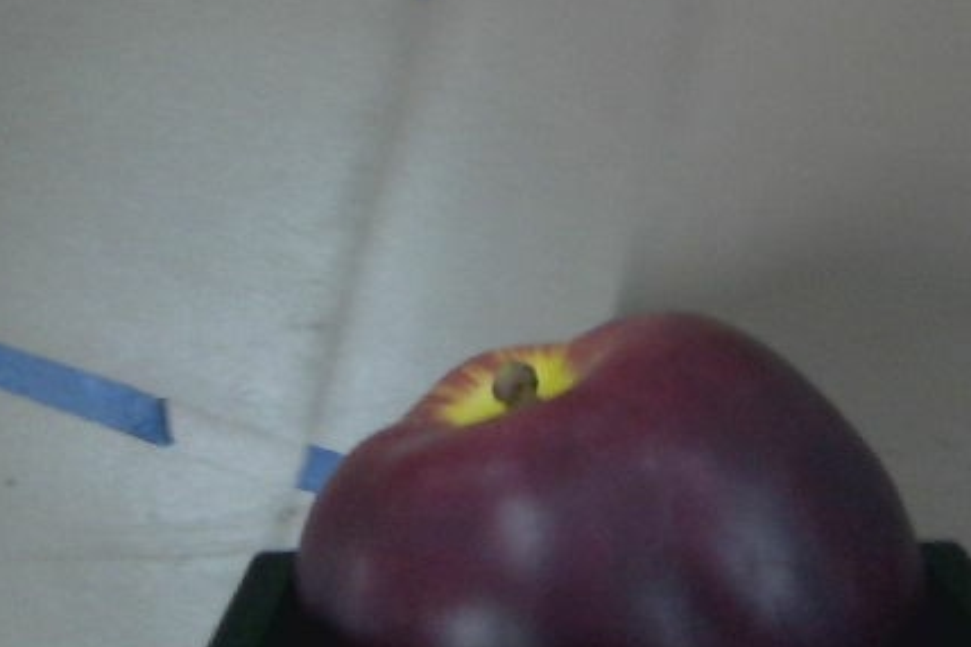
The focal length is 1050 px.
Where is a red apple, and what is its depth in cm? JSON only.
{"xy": [621, 532], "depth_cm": 11.6}
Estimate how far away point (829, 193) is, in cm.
19.1
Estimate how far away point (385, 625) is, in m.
0.12
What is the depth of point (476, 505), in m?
0.12
